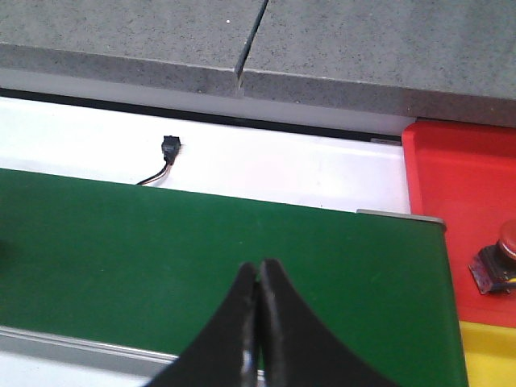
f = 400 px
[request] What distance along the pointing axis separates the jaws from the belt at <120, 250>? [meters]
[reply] Approximately 0.200 meters
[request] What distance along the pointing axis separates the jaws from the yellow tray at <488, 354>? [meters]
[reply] Approximately 0.176 meters
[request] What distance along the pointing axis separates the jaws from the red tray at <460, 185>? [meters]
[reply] Approximately 0.348 meters
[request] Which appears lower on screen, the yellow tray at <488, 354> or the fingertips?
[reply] The yellow tray at <488, 354>
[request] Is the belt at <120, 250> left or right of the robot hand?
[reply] Left
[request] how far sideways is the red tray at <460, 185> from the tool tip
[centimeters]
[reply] Right: 23.8 centimeters
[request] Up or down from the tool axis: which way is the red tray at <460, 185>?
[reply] Down
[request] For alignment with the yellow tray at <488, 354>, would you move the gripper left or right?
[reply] Right
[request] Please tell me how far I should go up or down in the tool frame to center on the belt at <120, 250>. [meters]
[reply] Down: 0.101 meters
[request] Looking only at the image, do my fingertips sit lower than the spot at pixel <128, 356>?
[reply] No
